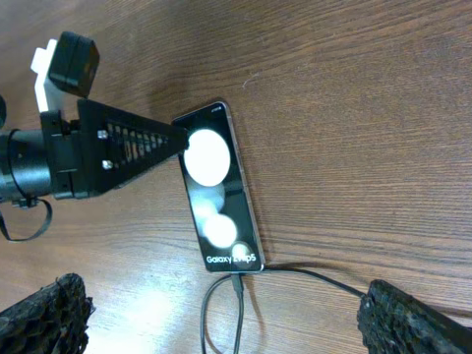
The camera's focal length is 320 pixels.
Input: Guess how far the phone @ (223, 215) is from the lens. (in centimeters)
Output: It's roughly 31.7 centimeters from the lens.
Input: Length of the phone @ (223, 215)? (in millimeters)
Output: Best guess, 164 millimeters.
